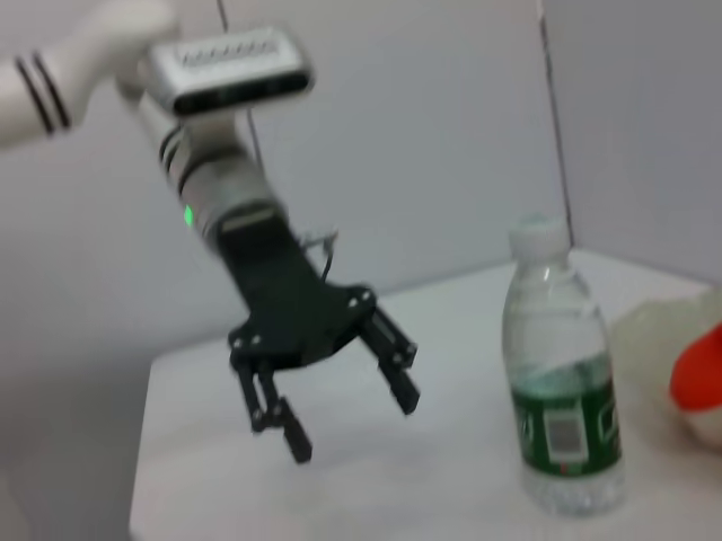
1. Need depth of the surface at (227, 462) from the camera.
Roughly 0.553 metres from the viewpoint.
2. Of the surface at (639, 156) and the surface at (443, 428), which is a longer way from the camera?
The surface at (639, 156) is farther.
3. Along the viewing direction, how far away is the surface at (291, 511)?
Maybe 0.468 metres.
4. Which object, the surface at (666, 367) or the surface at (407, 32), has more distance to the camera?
It would be the surface at (407, 32).
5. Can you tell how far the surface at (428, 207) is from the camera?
The depth is 0.920 metres.
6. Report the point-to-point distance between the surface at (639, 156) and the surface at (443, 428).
My estimate is 0.435 metres.
